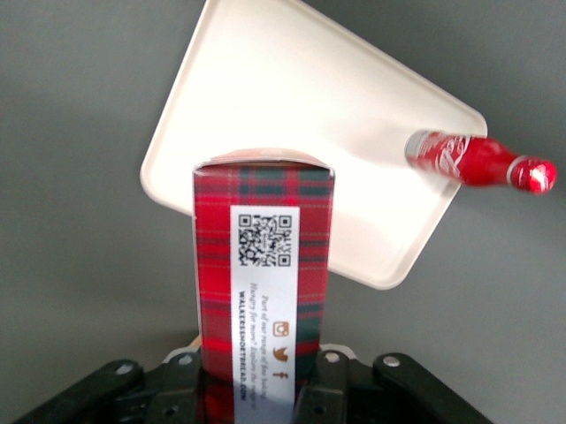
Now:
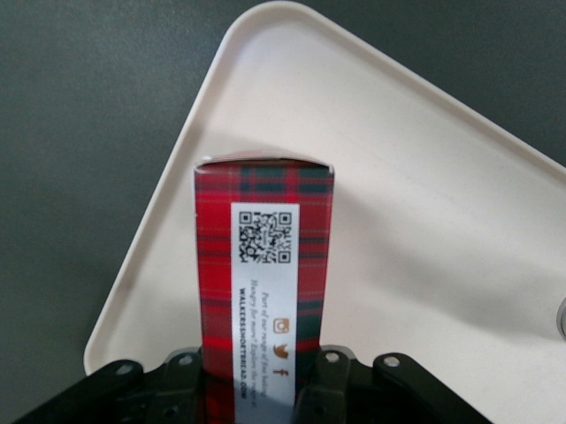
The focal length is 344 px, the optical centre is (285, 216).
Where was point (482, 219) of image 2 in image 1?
[353, 94]
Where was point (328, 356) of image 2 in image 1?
on the gripper
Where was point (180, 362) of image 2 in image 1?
on the gripper
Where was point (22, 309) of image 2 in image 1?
[99, 150]
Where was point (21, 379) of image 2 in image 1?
[100, 193]
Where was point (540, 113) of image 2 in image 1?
[378, 33]
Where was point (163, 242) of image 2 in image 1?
[177, 108]
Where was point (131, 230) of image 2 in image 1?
[159, 101]
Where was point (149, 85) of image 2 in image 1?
[167, 17]
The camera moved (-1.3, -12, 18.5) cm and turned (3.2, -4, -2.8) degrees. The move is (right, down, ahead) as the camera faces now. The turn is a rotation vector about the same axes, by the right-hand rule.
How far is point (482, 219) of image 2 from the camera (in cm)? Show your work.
Match in image 1: (353, 94)
Lens distortion: small
With the camera's turn undone = (353, 94) rotated by (-3.2, 4, 2.8) degrees = (382, 117)
Parallax in y = 117 - 219 = -102 px
Pixels from centre = 117 - 216 = -99 px
Depth = (focal length * move down - pixels from centre * move ahead) / parallax = (344 * (-12) - (-99) * 18.5) / (-102) = (-4128 - (-1831.5)) / (-102) = -2296.5 / (-102) = 22.5 cm
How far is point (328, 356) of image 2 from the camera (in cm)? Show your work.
Match in image 1: it moves with the camera, so can't triangulate
Estimated depth: about 11.7 cm
